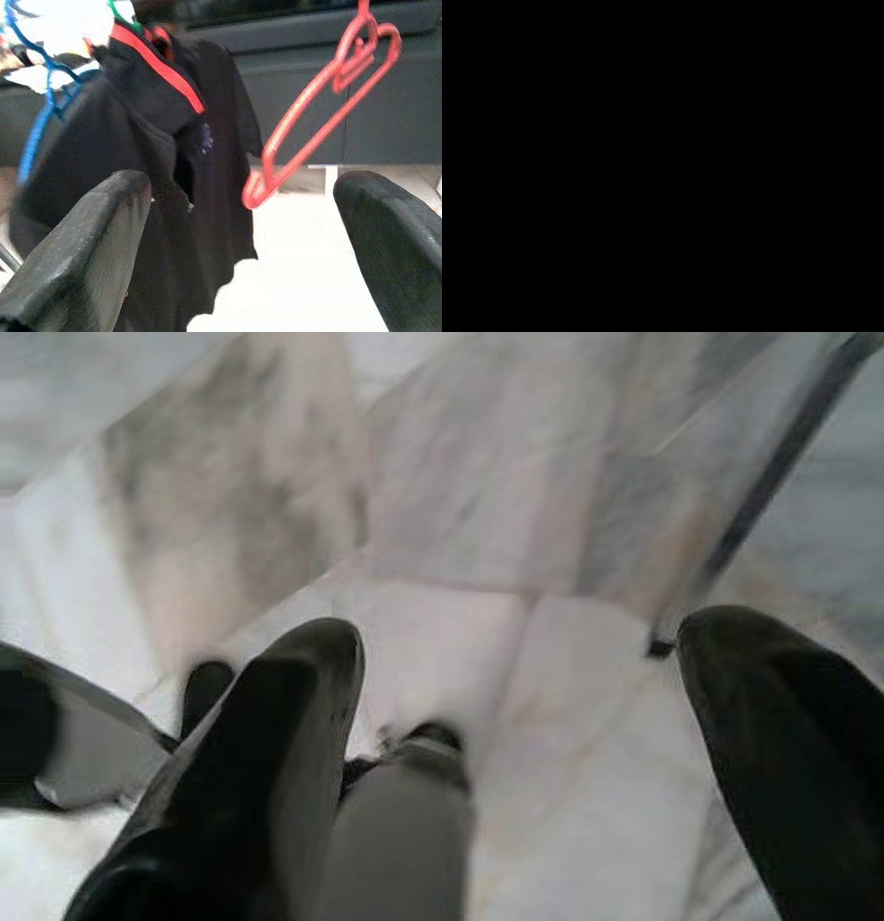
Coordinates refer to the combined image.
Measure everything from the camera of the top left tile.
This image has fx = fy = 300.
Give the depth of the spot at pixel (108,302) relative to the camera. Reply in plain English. From the lens, the spot at pixel (108,302) is about 6.9 centimeters away.
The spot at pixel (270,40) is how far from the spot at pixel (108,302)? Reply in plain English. The spot at pixel (108,302) and the spot at pixel (270,40) sit about 95.1 centimeters from each other.
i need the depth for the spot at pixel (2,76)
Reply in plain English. The camera sees the spot at pixel (2,76) at a depth of 113.4 centimeters.
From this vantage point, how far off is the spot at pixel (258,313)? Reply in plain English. The spot at pixel (258,313) lies at roughly 85.3 centimeters from the camera.
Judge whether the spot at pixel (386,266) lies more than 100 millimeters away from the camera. No.
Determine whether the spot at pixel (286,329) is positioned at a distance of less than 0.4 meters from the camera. No.
